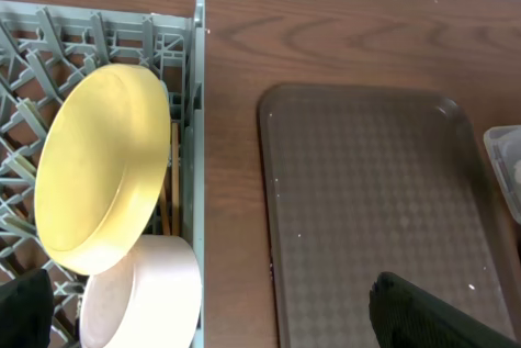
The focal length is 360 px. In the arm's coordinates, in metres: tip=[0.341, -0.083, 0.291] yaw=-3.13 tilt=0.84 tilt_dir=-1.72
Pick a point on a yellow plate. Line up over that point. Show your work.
Yellow plate: at (102, 167)
Where the gripper would land: (170, 295)
Gap right in the picture ≈ -0.055 m
Gap up in the picture ≈ 0.090 m
Picture right, in the arm's axes = (cos(yaw), sin(yaw)) = (cos(-3.13), sin(-3.13)) = (-1.000, -0.012)
Picture up, in the arm's axes = (-sin(yaw), cos(yaw)) = (0.012, -1.000)
Move = gap right * picture right + gap up * picture up = -0.055 * (-1.000, -0.012) + 0.090 * (0.012, -1.000) = (0.056, -0.089) m
New position = tip + move = (0.341, -0.083) + (0.056, -0.089) = (0.397, -0.172) m
Distance to move = sqrt(0.056^2 + (-0.089)^2) = 0.105 m
Lined up already (within 0.02 m)? 0.105 >= 0.02, so no
